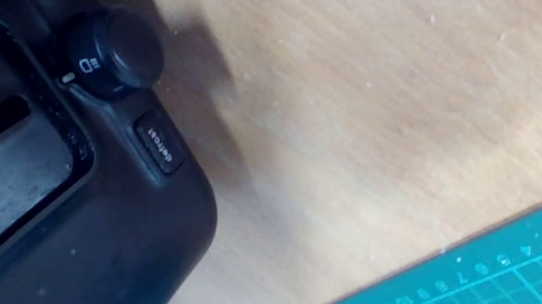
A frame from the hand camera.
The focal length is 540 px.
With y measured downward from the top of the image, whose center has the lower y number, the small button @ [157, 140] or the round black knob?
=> the round black knob
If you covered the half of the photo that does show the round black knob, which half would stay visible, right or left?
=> right
